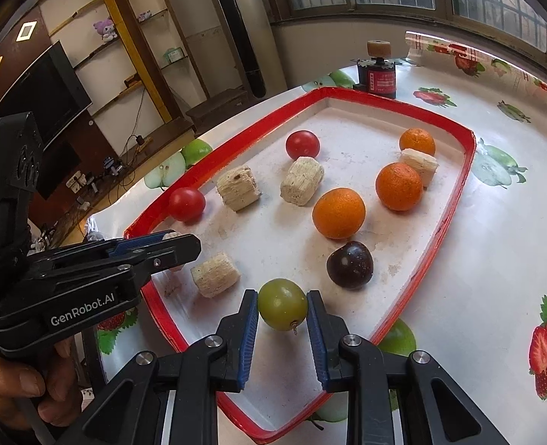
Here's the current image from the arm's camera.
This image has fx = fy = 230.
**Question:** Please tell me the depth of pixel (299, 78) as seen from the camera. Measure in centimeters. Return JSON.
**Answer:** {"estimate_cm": 176}

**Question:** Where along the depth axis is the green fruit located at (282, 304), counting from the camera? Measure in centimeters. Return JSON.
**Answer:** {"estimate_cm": 10}

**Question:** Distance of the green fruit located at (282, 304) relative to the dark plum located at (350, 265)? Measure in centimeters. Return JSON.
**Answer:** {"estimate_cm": 4}

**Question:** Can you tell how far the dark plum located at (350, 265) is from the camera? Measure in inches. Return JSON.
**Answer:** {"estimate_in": 5}

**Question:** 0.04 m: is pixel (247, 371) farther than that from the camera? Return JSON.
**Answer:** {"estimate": true}

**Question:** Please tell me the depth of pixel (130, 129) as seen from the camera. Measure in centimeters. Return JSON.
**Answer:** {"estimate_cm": 159}

